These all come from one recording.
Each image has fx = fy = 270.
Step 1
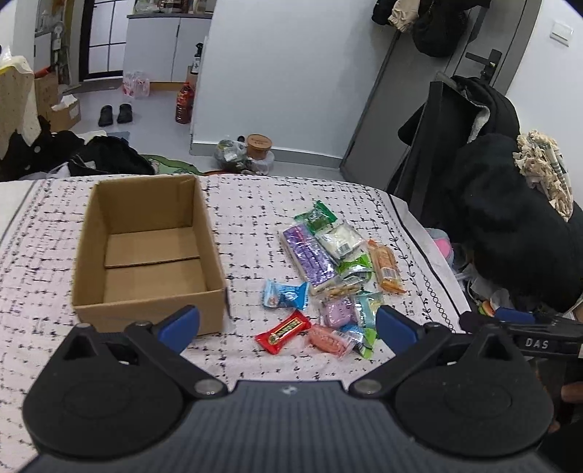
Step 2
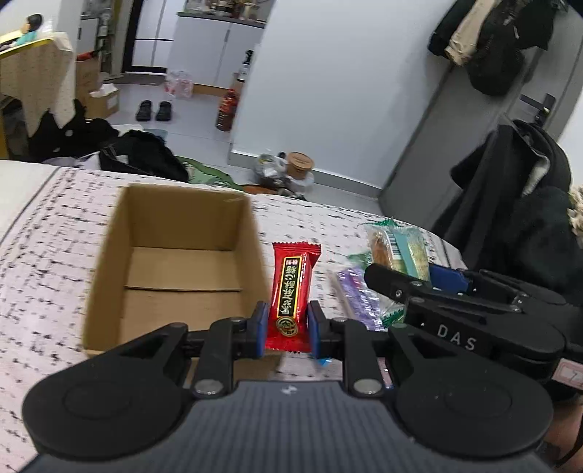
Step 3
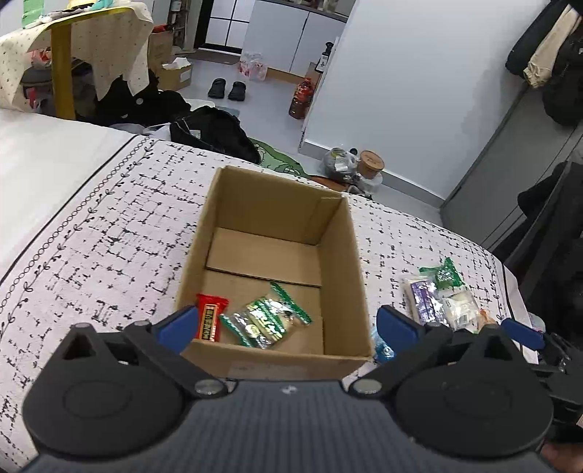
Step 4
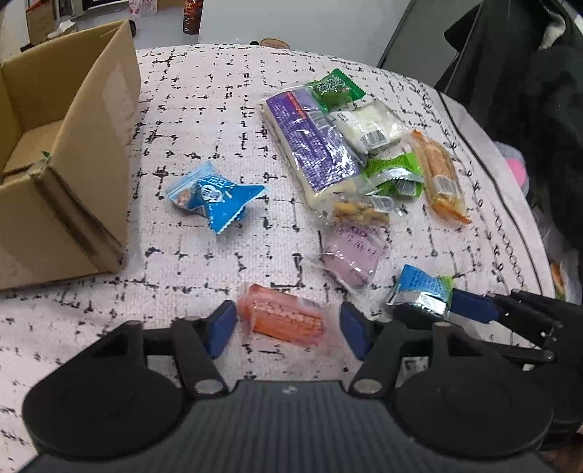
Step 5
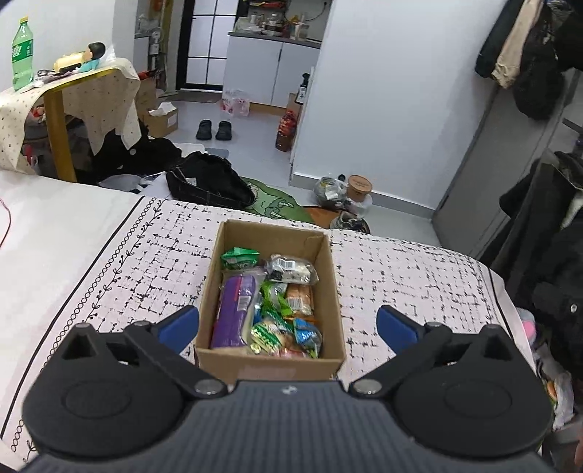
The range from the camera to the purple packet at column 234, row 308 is 12.5 inches.
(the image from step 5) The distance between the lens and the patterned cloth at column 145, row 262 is 16.1 inches.
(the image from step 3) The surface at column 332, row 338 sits 10.5 inches from the camera.
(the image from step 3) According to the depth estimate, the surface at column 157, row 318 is 10.1 inches from the camera.
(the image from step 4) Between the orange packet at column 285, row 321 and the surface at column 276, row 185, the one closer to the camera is the orange packet at column 285, row 321.
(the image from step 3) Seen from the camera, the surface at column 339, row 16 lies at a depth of 64.5 inches.
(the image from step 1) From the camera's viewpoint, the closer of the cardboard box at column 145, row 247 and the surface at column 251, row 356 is the surface at column 251, row 356.
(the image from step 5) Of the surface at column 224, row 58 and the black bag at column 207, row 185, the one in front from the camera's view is the black bag at column 207, row 185.
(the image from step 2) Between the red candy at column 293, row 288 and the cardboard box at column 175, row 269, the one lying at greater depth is the cardboard box.
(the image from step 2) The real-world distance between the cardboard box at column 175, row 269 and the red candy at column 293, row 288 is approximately 8.8 inches.
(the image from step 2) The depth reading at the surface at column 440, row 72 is 41.1 inches.
